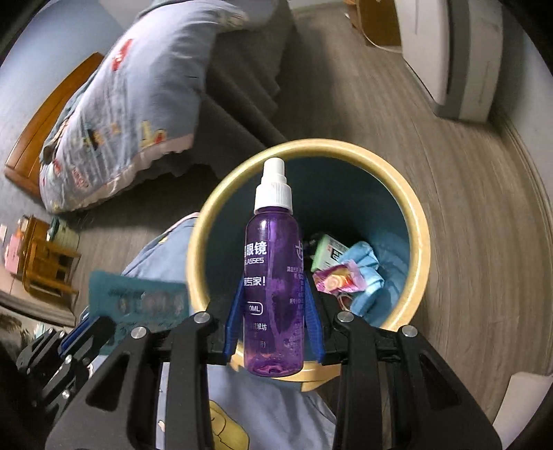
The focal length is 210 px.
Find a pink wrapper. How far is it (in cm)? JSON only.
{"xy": [337, 282], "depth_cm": 30.2}
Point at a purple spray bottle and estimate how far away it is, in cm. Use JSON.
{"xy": [273, 277], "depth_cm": 10.0}
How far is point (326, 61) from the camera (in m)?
0.777
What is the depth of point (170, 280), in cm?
27.7
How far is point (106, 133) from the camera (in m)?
0.376
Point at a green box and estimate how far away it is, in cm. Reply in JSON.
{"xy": [328, 254], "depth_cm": 34.9}
